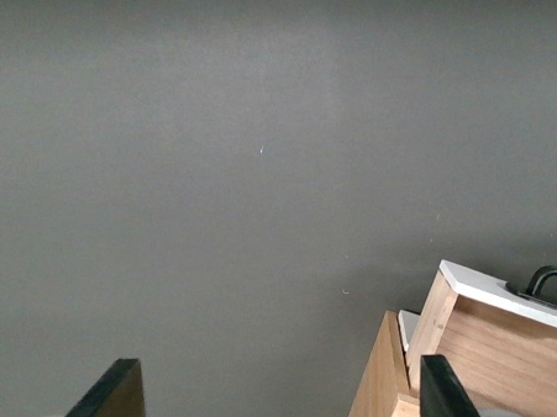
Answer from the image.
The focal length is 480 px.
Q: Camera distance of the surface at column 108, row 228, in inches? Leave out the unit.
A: 25.5
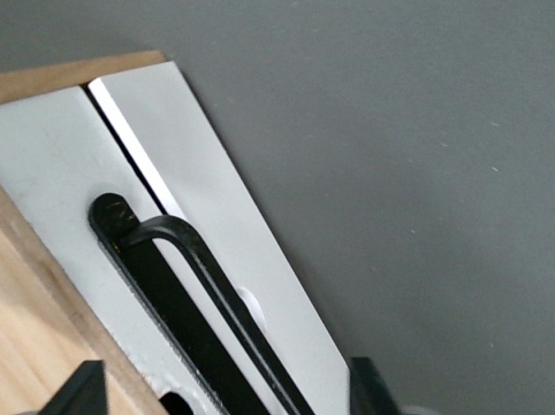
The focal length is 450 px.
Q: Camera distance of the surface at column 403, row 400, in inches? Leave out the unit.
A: 16.1
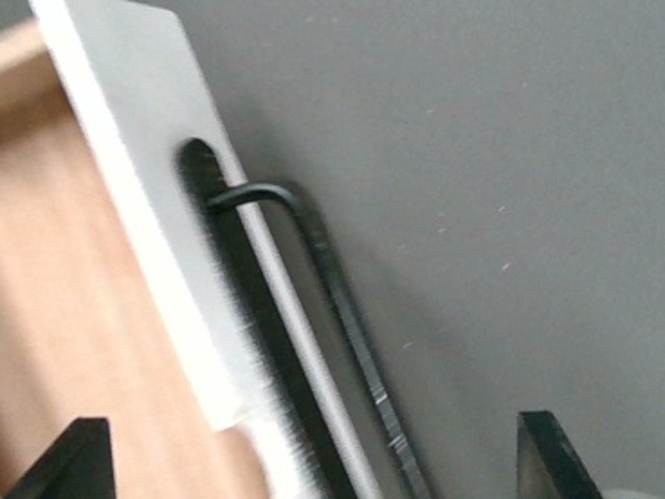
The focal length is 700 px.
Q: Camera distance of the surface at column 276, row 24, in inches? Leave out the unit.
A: 15.1
